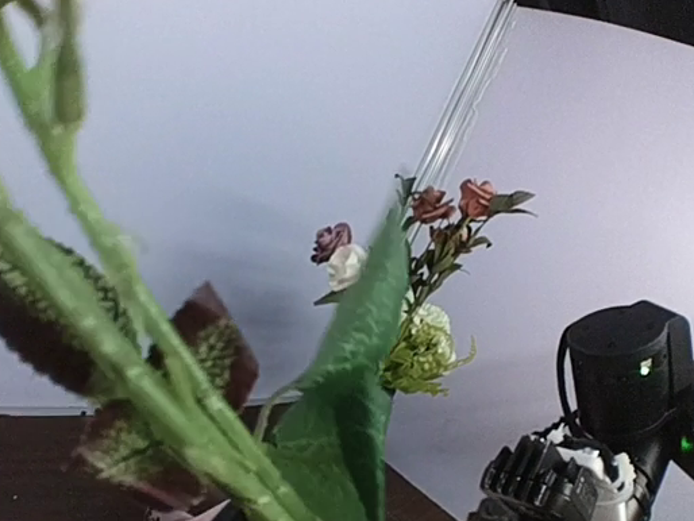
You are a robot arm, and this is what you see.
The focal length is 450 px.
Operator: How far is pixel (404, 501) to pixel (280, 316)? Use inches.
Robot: 14.8
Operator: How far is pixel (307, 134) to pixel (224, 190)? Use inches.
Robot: 6.0
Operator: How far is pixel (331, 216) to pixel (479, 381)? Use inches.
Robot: 15.2
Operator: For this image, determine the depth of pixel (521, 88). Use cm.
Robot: 78.7
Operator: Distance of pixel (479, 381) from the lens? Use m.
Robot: 0.754
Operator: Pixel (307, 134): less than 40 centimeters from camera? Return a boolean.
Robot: False
